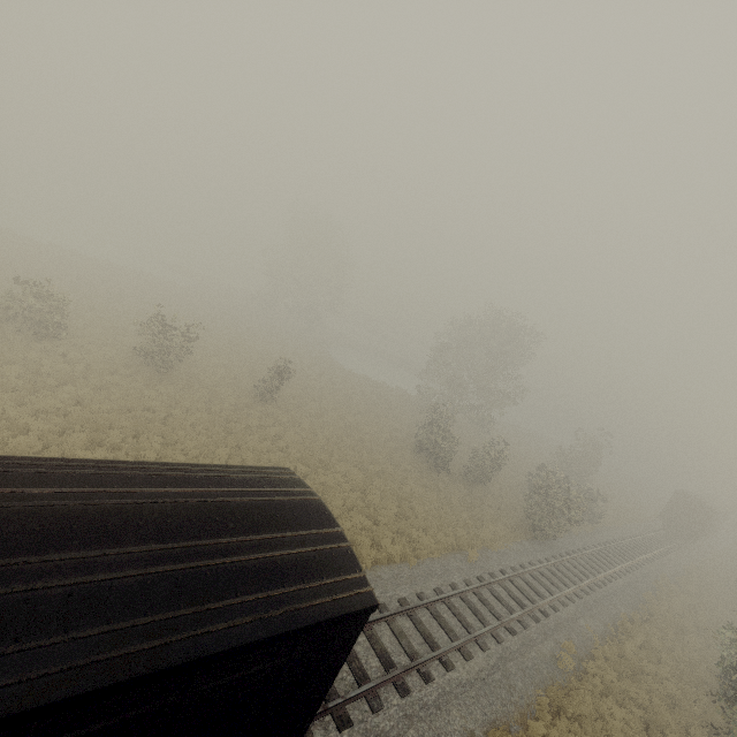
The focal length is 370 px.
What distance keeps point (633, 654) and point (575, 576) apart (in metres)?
3.95

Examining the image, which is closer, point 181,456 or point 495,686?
point 495,686

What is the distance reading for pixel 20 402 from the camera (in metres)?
14.2

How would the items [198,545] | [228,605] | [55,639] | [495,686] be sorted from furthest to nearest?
[495,686]
[198,545]
[228,605]
[55,639]

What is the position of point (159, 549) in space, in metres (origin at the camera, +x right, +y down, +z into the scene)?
(-2.57, 2.23, 4.53)

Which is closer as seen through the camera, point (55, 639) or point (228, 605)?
point (55, 639)

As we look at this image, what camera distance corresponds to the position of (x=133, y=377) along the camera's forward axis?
65.6ft

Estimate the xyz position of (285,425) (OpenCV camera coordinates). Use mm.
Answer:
(-5190, 3543, 22906)

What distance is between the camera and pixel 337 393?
34.3 metres

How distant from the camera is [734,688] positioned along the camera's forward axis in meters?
12.5

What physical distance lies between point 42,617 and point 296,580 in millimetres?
2760

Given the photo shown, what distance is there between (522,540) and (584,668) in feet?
27.3

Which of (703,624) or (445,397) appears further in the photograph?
(445,397)

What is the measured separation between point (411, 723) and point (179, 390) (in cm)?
1856

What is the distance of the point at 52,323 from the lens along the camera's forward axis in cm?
1895

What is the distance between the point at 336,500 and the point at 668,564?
31.0 m

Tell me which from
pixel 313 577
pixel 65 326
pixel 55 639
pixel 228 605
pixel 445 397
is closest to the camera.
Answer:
pixel 55 639

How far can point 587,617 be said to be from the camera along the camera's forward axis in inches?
687

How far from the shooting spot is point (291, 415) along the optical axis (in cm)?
2391
